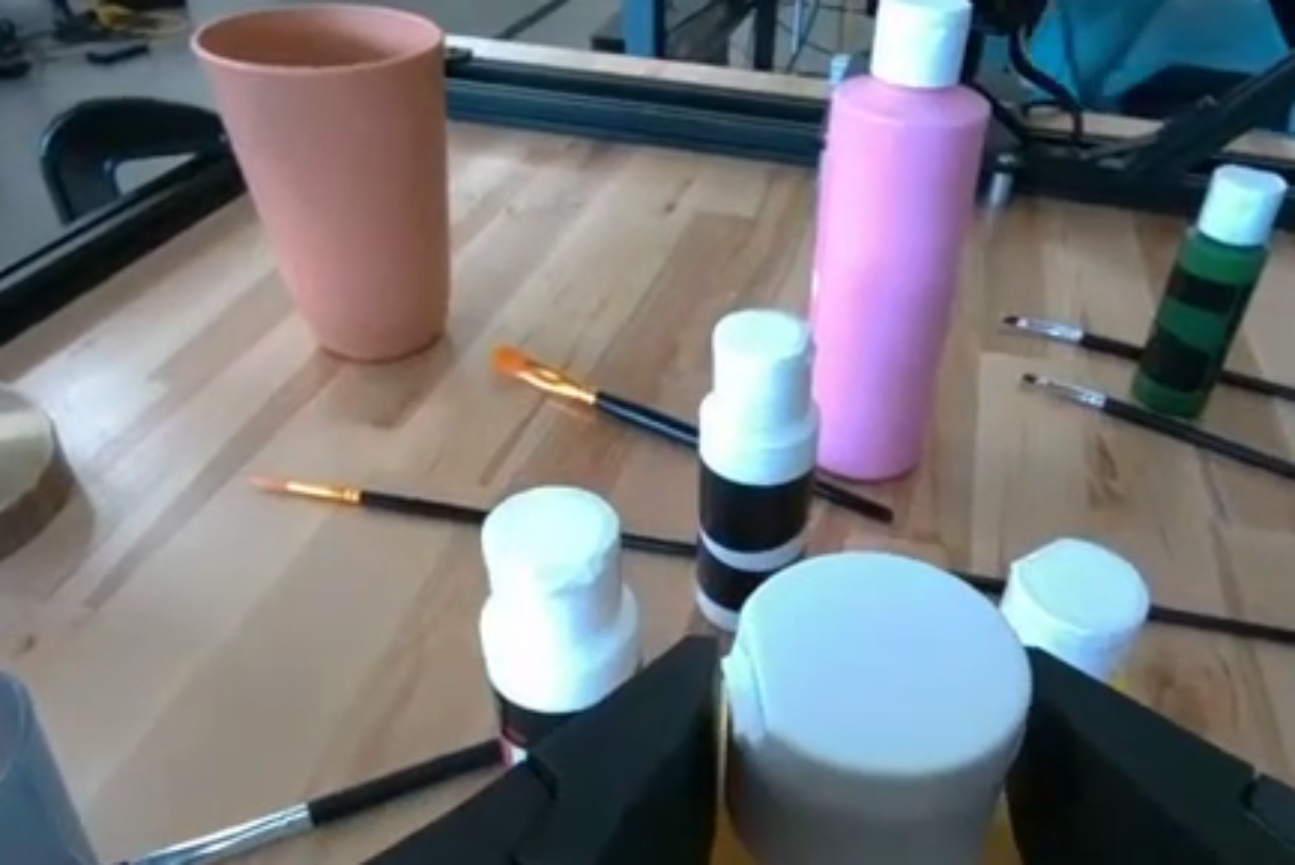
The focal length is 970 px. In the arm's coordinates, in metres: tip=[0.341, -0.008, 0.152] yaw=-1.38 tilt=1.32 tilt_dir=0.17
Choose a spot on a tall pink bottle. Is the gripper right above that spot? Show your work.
Tall pink bottle: pixel (904, 112)
Where the gripper would land: (864, 704)
Offset right in the image ~ 0.026 m
Offset up in the image ~ 0.224 m
Image right, in the arm's axes = (cos(yaw), sin(yaw)) = (cos(-1.38), sin(-1.38)) = (0.190, -0.982)
Image up, in the arm's axes = (-sin(yaw), cos(yaw)) = (0.982, 0.190)
Move = offset right * image right + offset up * image up = 0.026 * (0.190, -0.982) + 0.224 * (0.982, 0.190) = (0.225, 0.017) m
New position = tip + move = (0.341, -0.008) + (0.225, 0.017) = (0.566, 0.009) m
Distance to move = sqrt(0.225**2 + 0.017**2) = 0.226 m
Lined up (within 0.02 m)? 0.226 >= 0.02, so no
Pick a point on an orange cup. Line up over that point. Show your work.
Orange cup: pixel (327, 73)
Where the gripper would land: (864, 704)
Offset right in the image ~ -0.163 m
Offset up in the image ~ 0.276 m
Image right, in the arm's axes = (cos(yaw), sin(yaw)) = (cos(-1.38), sin(-1.38)) = (0.190, -0.982)
Image up, in the arm's axes = (-sin(yaw), cos(yaw)) = (0.982, 0.190)
Move = offset right * image right + offset up * image up = -0.163 * (0.190, -0.982) + 0.276 * (0.982, 0.190) = (0.240, 0.213) m
New position = tip + move = (0.341, -0.008) + (0.240, 0.213) = (0.581, 0.205) m
Distance to move = sqrt(0.240**2 + 0.213**2) = 0.321 m
Lined up already (within 0.02 m)? 0.321 >= 0.02, so no
